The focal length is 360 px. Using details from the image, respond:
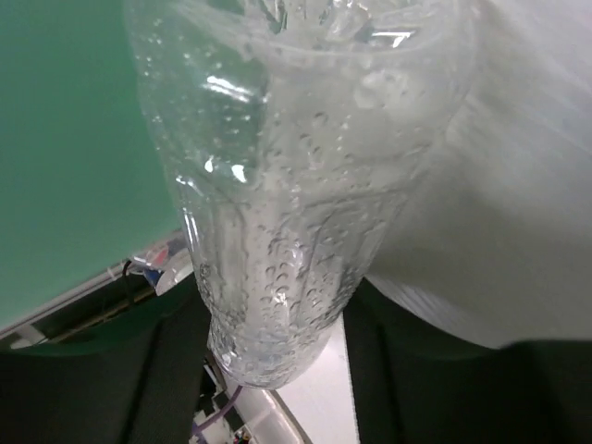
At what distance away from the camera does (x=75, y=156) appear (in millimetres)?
106

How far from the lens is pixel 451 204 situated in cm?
9.3

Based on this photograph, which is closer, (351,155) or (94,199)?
(351,155)

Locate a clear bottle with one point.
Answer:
(296, 231)

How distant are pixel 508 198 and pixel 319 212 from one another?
0.139ft

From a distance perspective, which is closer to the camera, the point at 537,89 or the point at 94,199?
the point at 537,89

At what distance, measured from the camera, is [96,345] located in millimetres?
64

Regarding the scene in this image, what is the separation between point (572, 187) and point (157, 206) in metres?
0.135

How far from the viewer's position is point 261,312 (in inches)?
3.85

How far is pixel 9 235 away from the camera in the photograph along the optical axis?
108 millimetres

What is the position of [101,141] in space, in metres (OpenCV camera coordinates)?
(-0.059, -0.026, 0.109)

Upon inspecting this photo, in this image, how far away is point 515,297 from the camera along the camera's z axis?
9.1 cm

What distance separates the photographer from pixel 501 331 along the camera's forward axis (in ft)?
0.327

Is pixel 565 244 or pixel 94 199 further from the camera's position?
pixel 94 199

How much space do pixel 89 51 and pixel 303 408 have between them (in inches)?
12.47

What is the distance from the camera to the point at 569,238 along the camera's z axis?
0.242ft

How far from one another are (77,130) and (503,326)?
0.131m

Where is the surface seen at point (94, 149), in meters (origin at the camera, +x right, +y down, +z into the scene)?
(-0.061, -0.024, 0.109)
